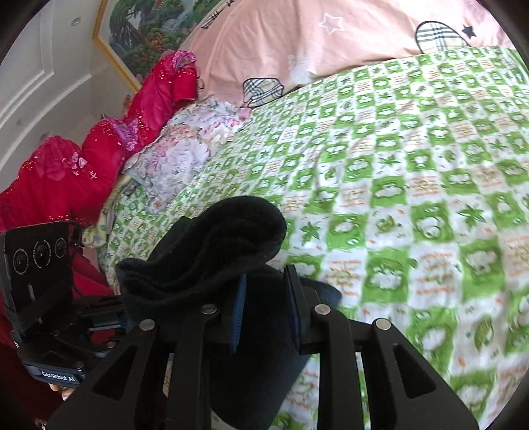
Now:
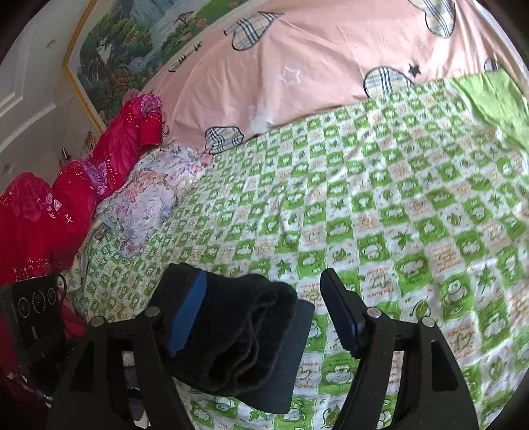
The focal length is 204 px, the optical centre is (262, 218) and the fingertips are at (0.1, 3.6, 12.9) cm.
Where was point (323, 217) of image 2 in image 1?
[369, 174]
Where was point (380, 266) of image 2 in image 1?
[439, 249]
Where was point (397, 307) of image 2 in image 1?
[453, 318]
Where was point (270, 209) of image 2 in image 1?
[306, 161]
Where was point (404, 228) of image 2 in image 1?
[473, 201]
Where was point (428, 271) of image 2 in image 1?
[501, 270]
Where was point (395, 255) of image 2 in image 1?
[461, 237]
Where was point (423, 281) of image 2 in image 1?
[493, 285]
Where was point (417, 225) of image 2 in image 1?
[488, 199]
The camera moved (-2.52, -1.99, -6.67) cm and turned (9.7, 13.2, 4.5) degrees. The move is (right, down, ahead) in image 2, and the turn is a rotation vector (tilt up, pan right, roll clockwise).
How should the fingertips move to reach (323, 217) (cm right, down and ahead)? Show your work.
In image 1: (369, 174)
Lens distortion: too large to triangulate
Depth ≈ 30.3 cm
Right of the camera ≈ 9.4 cm
Down from the camera ≈ 0.0 cm
From the fingertips = (right, down, depth) − fingertips = (9.4, 0.0, 30.3) − (0.1, 3.6, 12.9) = (9.3, -3.6, 17.4) cm
Between the fingers? no
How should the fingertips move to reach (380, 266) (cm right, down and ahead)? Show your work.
In image 1: (439, 249)
Lens distortion: too large to triangulate
Depth ≈ 19.4 cm
Right of the camera ≈ 13.0 cm
Down from the camera ≈ 5.3 cm
From the fingertips = (right, down, depth) − fingertips = (13.0, 5.3, 19.4) − (0.1, 3.6, 12.9) = (12.9, 1.7, 6.5) cm
Between the fingers? no
